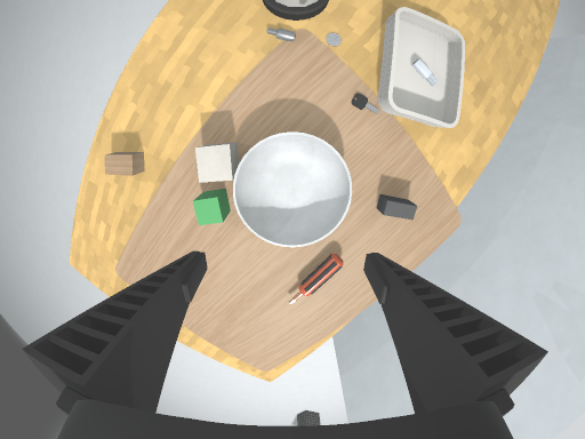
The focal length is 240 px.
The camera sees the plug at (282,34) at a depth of 23.0 cm.
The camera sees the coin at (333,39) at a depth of 24.3 cm.
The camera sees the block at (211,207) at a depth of 28.1 cm.
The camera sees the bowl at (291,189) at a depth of 31.4 cm.
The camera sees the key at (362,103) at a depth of 27.4 cm.
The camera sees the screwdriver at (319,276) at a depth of 34.3 cm.
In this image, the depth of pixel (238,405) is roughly 165.4 cm.
